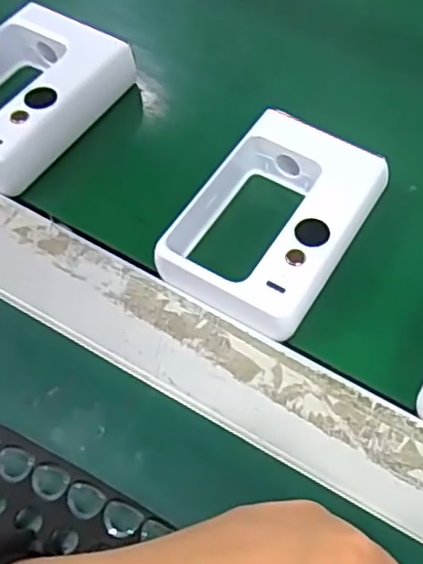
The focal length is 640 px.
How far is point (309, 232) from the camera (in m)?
0.27
